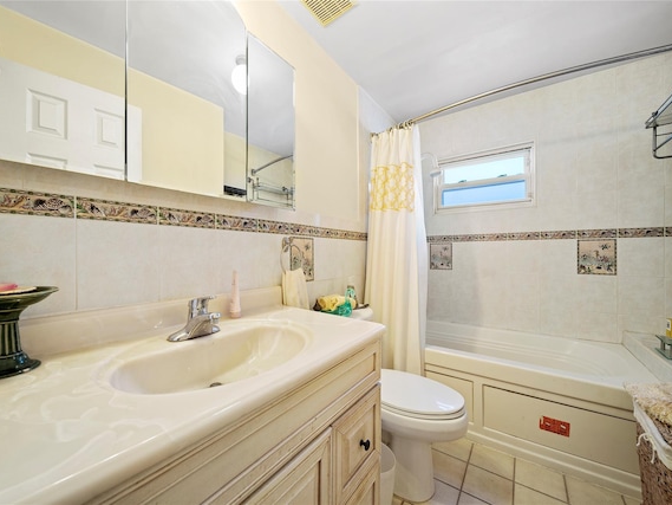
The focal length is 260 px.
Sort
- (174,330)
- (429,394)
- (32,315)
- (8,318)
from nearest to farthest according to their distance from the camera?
(8,318) < (32,315) < (174,330) < (429,394)

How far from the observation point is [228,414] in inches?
15.7

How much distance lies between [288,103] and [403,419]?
61.2 inches

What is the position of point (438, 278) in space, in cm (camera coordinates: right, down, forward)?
(93, 24, 243)

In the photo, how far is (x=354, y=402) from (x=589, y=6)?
6.87 ft

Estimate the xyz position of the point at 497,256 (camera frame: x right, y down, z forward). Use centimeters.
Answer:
(130, 3, 218)

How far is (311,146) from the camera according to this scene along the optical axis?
4.80 ft

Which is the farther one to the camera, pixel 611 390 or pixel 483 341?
pixel 483 341

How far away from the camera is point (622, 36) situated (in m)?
1.53

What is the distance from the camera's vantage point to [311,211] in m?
1.46

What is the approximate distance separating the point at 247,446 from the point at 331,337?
1.15 feet

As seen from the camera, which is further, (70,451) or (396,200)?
(396,200)

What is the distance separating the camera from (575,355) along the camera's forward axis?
6.11 feet

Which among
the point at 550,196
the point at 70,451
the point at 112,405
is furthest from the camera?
the point at 550,196

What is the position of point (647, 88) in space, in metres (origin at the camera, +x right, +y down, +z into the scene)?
(1.99, -1.05, 1.77)

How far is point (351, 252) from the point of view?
5.99 feet

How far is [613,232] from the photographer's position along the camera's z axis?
1.84 metres

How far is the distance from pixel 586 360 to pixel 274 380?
2.26 metres

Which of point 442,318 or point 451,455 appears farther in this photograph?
point 442,318

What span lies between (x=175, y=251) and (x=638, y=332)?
8.82 feet

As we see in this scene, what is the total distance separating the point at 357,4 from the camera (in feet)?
4.18

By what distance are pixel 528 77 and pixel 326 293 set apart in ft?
6.71

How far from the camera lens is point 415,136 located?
1819 mm
